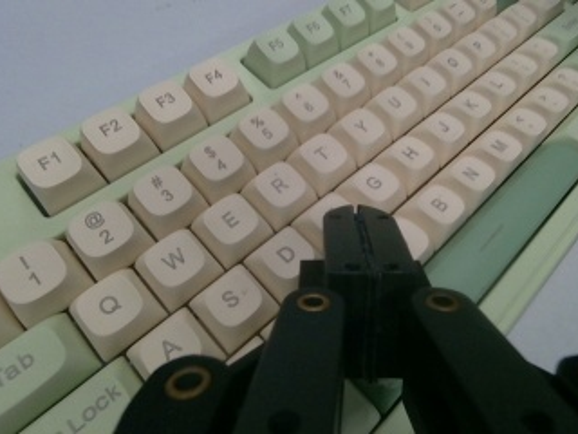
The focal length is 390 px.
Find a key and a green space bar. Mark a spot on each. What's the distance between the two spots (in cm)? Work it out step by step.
Key: pixel (116, 311), depth: about 9.7 cm
Green space bar: pixel (466, 266), depth: about 11.5 cm
Offset across the image: about 9.4 cm
Depth offset = 11.5 - 9.7 = 1.8 cm
Total distance = sqrt(offset across the image^2 + depth offset^2) = sqrt(9.4^2 + 1.8^2) = 9.6 cm
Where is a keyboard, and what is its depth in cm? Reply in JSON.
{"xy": [465, 113], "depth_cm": 14.7}
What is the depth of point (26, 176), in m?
0.108
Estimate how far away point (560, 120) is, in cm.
15.6
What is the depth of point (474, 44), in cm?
16.9
